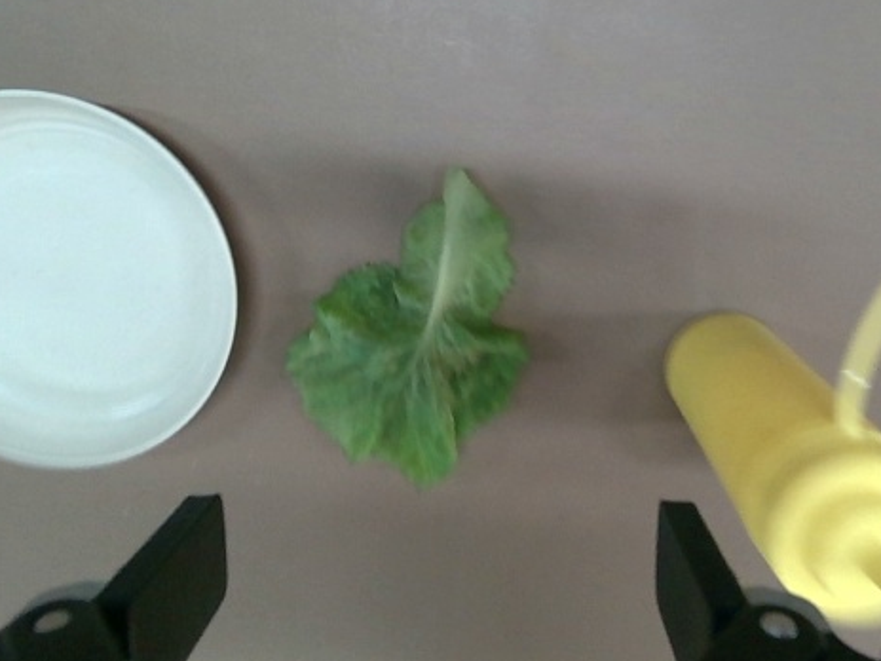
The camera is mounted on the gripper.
Along the gripper's pointing direction, the yellow bottle at column 843, row 515 lies ahead of the fingertips by 0.064 meters.
In the photo, the yellow bottle at column 843, row 515 is found to the right of the gripper.
